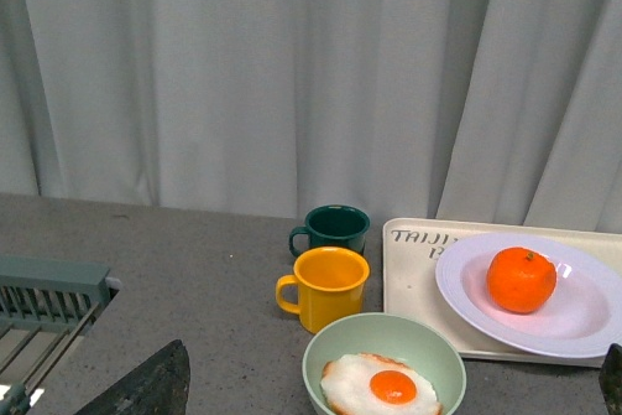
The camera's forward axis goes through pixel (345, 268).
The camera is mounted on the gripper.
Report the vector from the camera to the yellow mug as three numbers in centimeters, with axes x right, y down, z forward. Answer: -1.6, 0.6, 54.2
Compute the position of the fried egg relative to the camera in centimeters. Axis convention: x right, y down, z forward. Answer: 2.4, 10.6, 42.8
